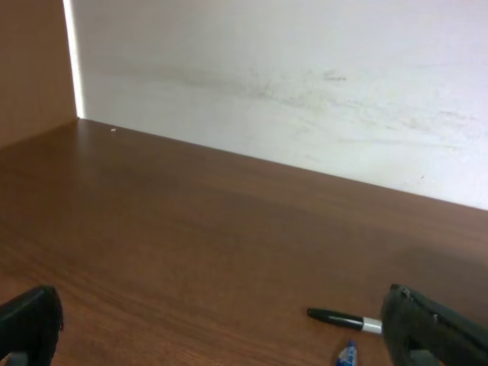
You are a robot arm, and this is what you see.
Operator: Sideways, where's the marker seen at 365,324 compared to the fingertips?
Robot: 13.1cm right
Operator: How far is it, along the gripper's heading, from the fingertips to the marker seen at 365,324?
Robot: roughly 14.7cm
